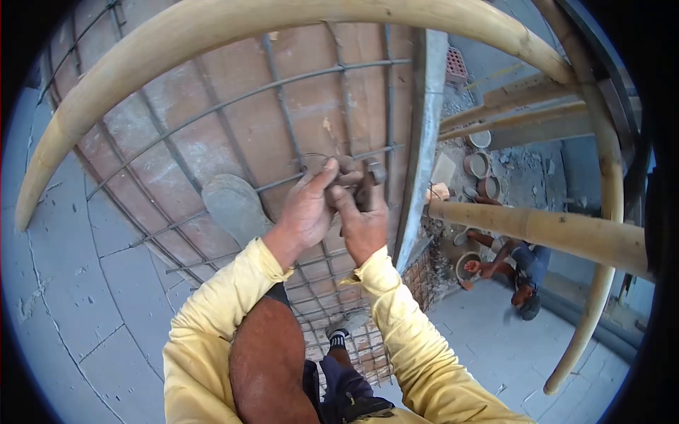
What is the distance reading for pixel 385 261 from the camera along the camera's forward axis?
0.298 metres

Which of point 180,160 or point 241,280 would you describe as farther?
point 180,160

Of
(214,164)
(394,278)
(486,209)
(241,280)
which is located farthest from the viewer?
(486,209)

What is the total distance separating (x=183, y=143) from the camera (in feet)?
1.015

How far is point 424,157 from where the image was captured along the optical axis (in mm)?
405

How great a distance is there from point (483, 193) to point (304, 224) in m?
2.185

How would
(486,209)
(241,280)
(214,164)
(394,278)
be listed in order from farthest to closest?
1. (486,209)
2. (214,164)
3. (394,278)
4. (241,280)

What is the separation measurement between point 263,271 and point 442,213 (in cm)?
58.0

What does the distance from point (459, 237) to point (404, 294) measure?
202.3 cm

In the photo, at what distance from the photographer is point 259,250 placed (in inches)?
10.83

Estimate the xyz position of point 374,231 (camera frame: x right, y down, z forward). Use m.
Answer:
(0.060, 0.013, 0.289)

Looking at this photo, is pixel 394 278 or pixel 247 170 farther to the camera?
pixel 247 170

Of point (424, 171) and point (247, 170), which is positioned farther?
point (424, 171)

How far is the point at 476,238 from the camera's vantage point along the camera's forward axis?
1906mm

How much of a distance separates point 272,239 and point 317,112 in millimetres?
232

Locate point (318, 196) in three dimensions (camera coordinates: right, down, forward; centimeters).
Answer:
(-1.5, -3.3, 28.0)

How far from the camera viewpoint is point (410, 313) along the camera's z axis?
0.286m

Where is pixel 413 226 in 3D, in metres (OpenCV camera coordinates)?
(0.235, 0.011, 0.586)

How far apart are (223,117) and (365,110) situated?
254mm

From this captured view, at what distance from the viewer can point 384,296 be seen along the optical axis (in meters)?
0.294

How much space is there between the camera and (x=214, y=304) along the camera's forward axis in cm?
24.7

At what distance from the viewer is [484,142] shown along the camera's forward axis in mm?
1621

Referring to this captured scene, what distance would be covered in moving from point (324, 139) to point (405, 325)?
35.2 cm
